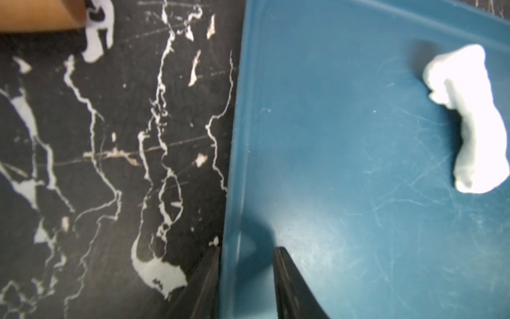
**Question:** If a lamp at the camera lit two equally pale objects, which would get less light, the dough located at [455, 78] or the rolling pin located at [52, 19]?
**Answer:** the dough

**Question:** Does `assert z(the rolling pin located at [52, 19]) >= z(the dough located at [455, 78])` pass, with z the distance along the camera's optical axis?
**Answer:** no

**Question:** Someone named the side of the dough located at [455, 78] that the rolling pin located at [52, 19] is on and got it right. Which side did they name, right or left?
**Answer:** left

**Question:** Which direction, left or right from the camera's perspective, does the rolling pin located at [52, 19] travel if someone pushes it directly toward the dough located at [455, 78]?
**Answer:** right

